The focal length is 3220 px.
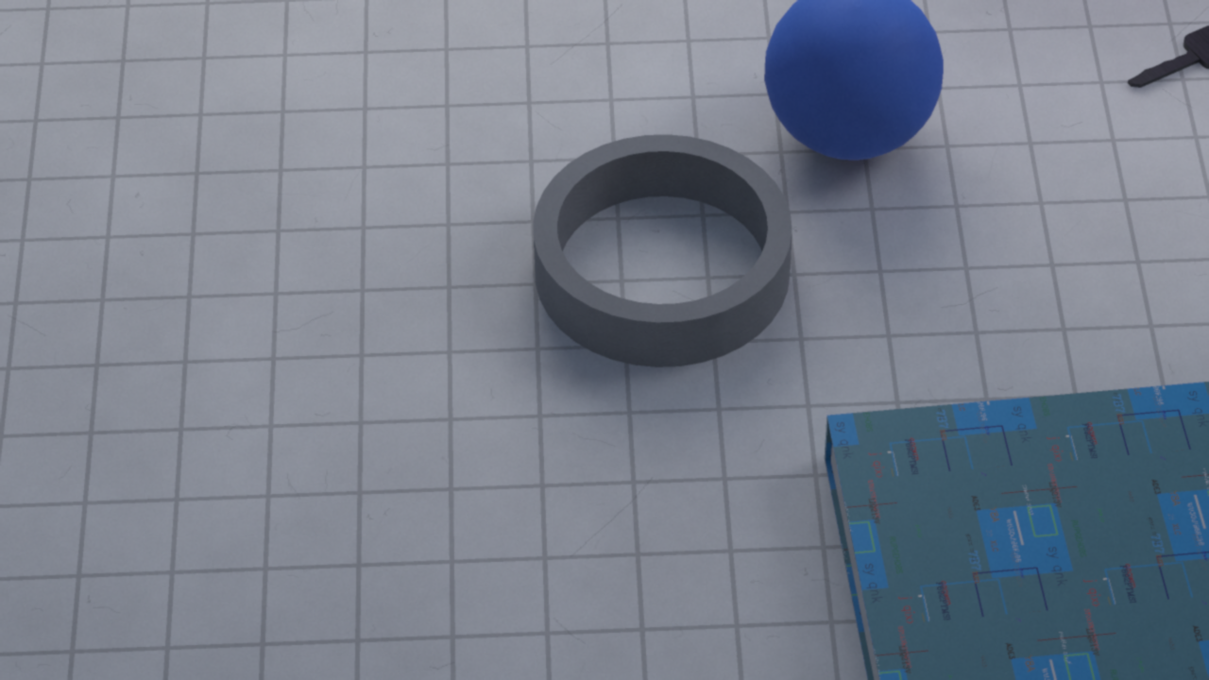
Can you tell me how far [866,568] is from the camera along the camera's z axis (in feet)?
3.468

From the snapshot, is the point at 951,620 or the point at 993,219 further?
the point at 993,219

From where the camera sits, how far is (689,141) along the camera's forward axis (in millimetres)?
1189

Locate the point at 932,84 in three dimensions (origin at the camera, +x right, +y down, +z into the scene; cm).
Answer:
(12.0, -9.4, 118.3)

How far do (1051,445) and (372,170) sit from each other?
0.941 ft

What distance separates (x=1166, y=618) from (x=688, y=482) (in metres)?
0.173

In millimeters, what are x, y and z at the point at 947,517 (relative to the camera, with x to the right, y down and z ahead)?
(114, 59, 1071)

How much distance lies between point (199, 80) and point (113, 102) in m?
0.034

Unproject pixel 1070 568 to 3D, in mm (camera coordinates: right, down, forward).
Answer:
(153, 75, 1056)

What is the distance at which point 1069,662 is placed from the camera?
1.031 meters

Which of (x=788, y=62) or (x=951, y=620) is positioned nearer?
(x=951, y=620)

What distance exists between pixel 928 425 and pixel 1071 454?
4.9cm

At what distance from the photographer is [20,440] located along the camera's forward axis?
3.703 feet

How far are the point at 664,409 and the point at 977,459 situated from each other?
116mm

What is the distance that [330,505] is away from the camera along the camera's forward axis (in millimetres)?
1108

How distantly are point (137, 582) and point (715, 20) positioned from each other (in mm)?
341

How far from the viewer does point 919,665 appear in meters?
1.031

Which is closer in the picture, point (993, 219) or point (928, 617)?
point (928, 617)

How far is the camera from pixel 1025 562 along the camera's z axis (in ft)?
3.470

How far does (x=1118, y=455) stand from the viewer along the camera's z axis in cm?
108.7

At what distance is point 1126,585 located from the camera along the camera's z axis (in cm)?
105.1
